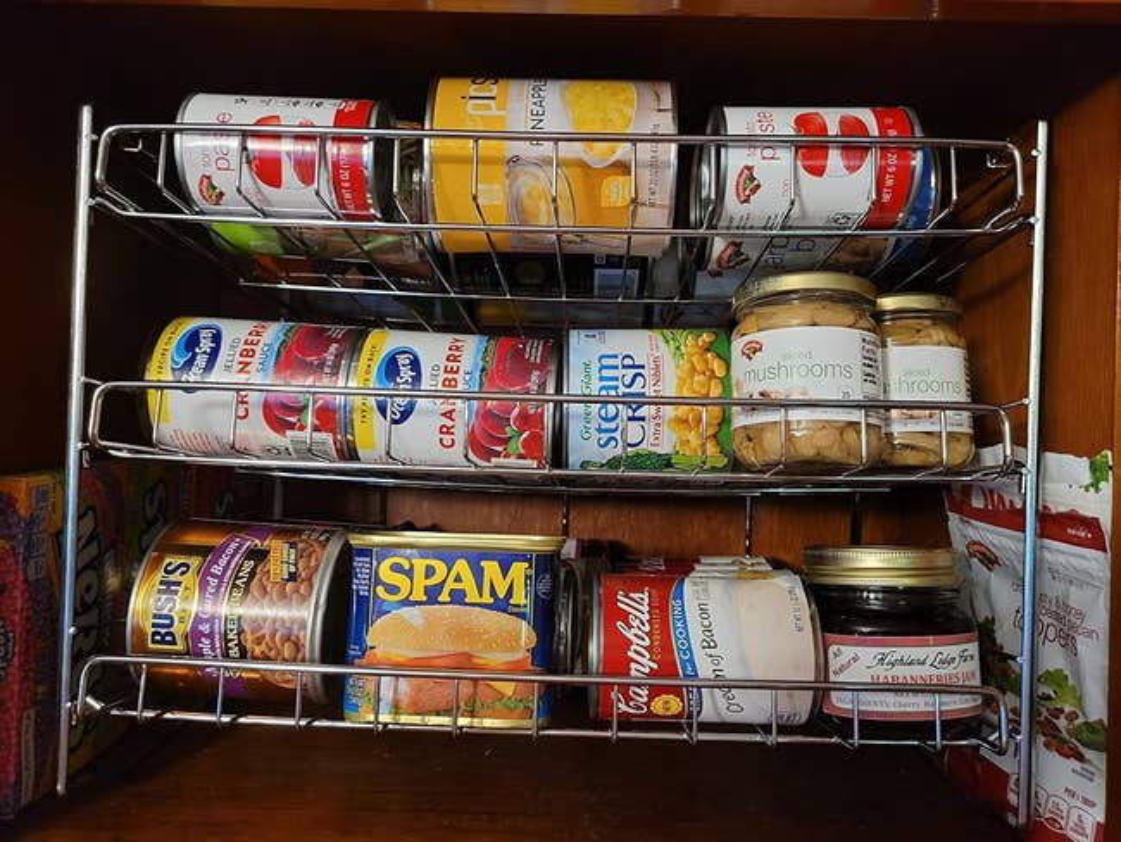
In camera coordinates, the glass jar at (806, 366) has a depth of 50.3 cm.
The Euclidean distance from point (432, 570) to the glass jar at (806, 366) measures 22.5 cm.
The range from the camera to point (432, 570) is 53.2 cm.
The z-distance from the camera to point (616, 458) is 55.5 cm.
